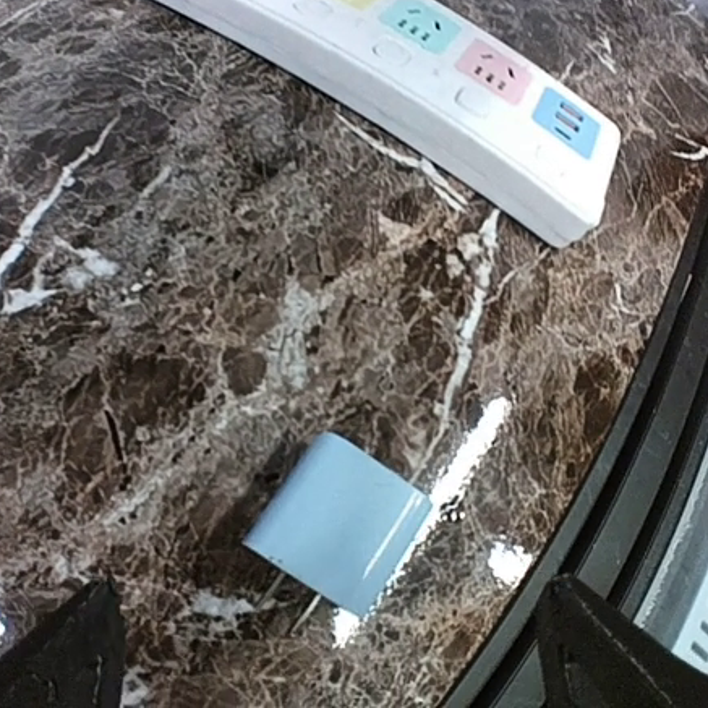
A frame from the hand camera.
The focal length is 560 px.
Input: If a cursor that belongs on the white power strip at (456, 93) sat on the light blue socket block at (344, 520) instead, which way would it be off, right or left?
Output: left
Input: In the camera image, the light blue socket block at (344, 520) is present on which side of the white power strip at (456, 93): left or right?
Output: left
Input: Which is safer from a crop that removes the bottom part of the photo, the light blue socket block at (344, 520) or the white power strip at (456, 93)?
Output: the white power strip
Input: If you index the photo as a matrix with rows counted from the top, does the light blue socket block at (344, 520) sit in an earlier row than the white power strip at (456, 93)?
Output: no
